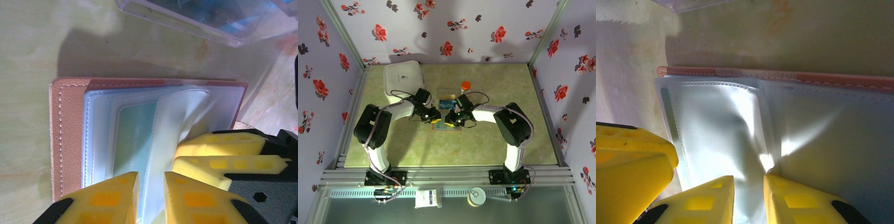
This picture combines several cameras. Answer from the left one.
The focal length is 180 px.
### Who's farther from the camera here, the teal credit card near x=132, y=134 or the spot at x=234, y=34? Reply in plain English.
Comparing how far the teal credit card near x=132, y=134 and the spot at x=234, y=34 are from the camera, the farther is the spot at x=234, y=34.

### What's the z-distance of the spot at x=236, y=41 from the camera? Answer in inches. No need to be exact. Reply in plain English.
The z-distance from the camera to the spot at x=236, y=41 is 5 inches.

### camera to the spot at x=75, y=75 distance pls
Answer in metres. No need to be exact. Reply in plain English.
In this image, the depth of the spot at x=75, y=75 is roughly 0.08 metres.

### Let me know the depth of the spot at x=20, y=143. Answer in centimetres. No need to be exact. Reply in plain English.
In this image, the depth of the spot at x=20, y=143 is roughly 8 centimetres.

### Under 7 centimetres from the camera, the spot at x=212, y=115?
No

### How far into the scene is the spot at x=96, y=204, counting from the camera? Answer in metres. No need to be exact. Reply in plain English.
The spot at x=96, y=204 is at a depth of 0.06 metres.

